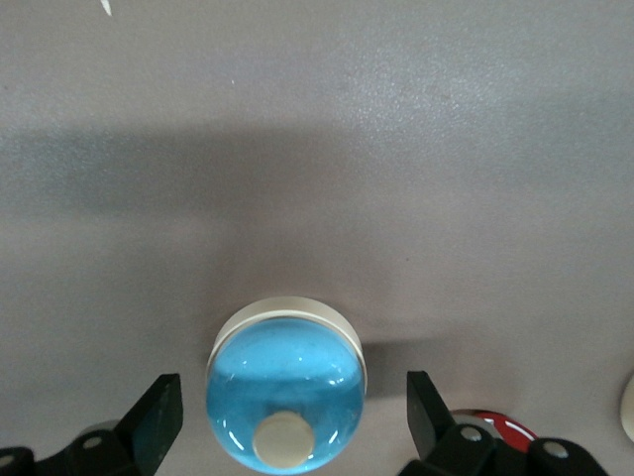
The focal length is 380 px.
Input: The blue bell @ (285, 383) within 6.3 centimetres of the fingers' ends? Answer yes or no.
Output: Yes
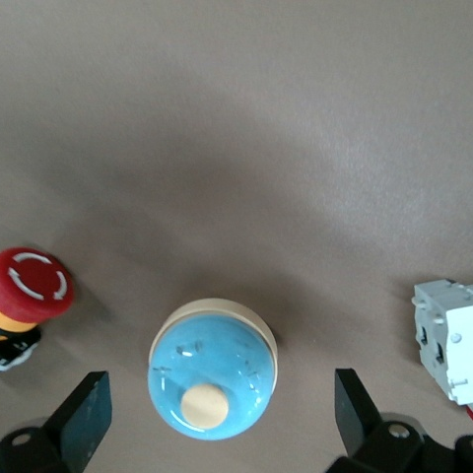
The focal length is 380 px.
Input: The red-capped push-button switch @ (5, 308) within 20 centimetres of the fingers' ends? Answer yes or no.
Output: Yes
